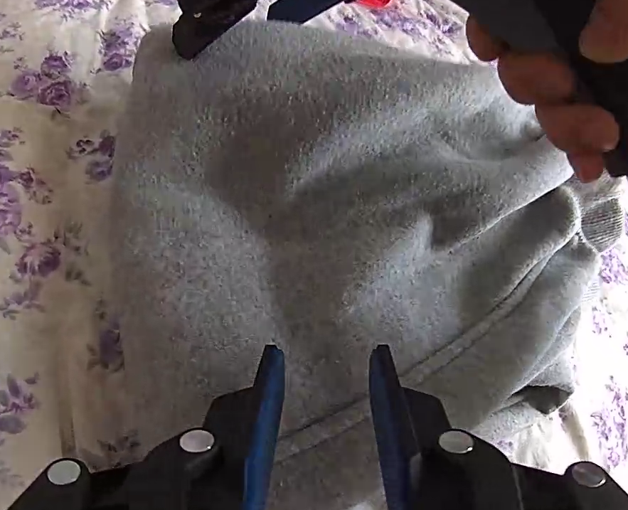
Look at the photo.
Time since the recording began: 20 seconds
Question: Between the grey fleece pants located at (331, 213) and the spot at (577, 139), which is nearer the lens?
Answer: The spot at (577, 139)

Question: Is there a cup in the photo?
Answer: No, there is no cup in view.

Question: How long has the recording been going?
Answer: 20 seconds

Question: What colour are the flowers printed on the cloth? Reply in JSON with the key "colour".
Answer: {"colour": "purple"}

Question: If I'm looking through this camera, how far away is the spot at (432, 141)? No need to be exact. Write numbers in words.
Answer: One hundred eighty-three millimetres

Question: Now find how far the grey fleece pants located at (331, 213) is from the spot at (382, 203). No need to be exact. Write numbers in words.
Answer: Twenty-two millimetres

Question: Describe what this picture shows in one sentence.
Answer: A folded grey fleece garment lies on a white cloth with purple flowers, with black gripper jaws at the bottom and a hand holding a black device at the top right.

